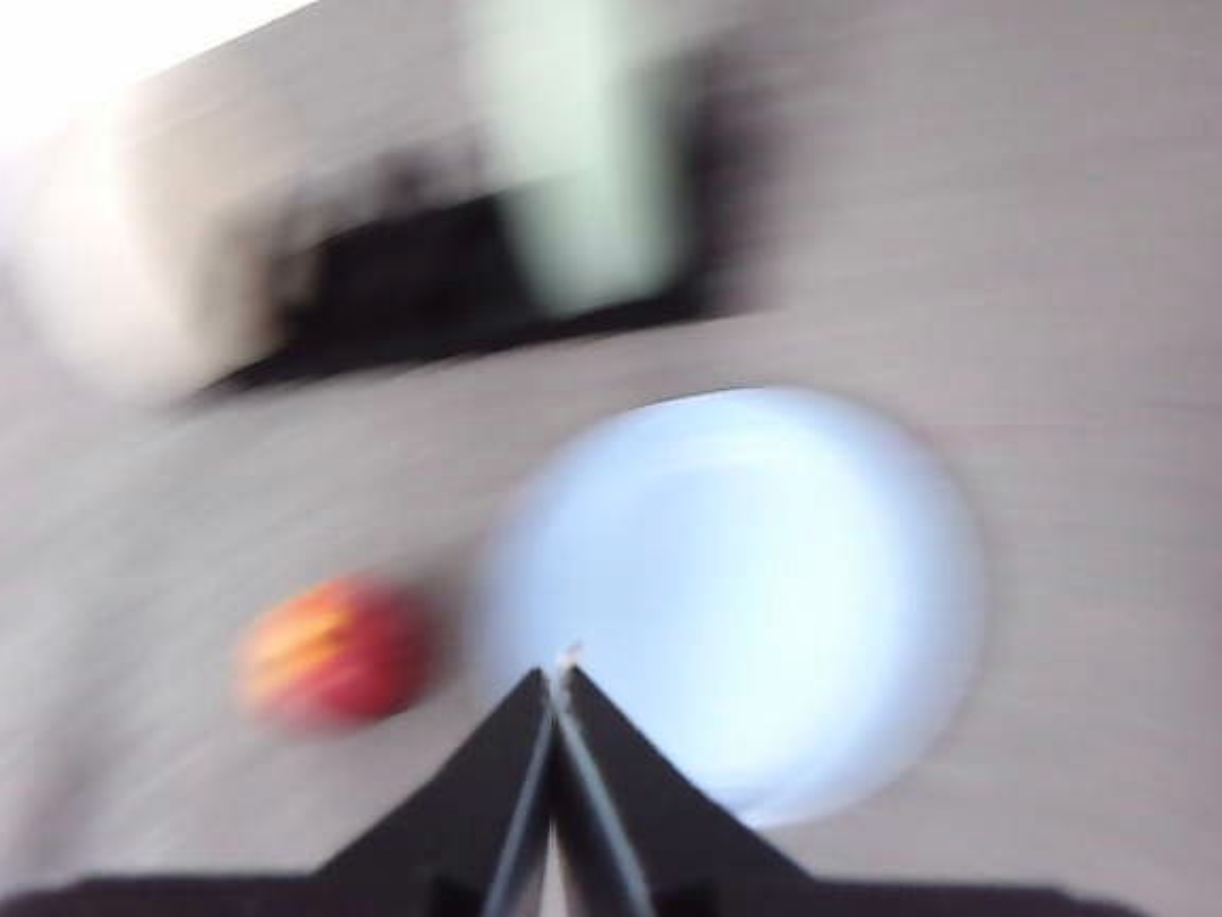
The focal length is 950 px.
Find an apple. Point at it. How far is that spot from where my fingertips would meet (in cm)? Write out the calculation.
Where the fingertips would meet: pixel (559, 690), depth: about 13.4 cm
Apple: pixel (338, 654), depth: about 45.0 cm
Forward = object depth - fingertip depth = 45.0 - 13.4 = 31.6 cm
Right of the fingertips: about -10.4 cm
Down from the fingertips: about 4.4 cm
Distance = sqrt(forward^2 + right^2 + down^2) = sqrt(31.6^2 + (-10.4)^2 + 4.4^2) = 33.6 cm
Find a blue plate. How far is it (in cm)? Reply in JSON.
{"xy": [735, 593], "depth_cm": 43.2}
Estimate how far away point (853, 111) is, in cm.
51.1
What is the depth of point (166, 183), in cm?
53.1
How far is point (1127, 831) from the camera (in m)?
0.326
